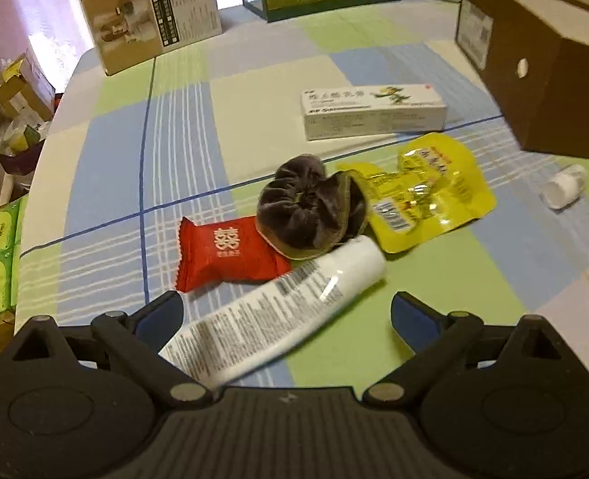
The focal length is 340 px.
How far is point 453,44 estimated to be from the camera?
1.260 feet

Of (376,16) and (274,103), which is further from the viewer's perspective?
(376,16)

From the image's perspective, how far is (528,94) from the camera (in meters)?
0.23

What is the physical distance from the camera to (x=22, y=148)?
68.4 centimetres

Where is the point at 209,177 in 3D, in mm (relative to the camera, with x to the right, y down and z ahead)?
(-67, -48, 259)

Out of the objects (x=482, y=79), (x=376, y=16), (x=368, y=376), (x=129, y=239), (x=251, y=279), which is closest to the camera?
(x=368, y=376)

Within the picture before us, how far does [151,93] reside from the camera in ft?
1.12

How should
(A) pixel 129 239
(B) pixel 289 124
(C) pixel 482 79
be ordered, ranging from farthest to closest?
1. (C) pixel 482 79
2. (B) pixel 289 124
3. (A) pixel 129 239

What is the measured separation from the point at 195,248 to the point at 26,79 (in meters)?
0.88

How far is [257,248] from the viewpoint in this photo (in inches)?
7.78

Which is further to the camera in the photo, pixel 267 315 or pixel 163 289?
pixel 163 289

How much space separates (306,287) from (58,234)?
0.21 metres

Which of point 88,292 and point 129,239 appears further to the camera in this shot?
point 129,239

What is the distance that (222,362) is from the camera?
17.2cm

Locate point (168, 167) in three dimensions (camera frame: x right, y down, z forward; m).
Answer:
(-0.106, -0.060, 0.269)

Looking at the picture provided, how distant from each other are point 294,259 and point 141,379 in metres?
0.14

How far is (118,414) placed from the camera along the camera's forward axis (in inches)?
2.01

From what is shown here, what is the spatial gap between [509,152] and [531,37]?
11.1 cm

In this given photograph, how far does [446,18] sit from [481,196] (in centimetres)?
42.6

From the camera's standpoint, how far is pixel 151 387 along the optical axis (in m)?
0.06

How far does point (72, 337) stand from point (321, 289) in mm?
122

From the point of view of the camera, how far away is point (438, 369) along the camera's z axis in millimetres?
71

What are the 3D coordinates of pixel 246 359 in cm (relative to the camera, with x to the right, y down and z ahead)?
(-2.5, 6.4, 17.2)
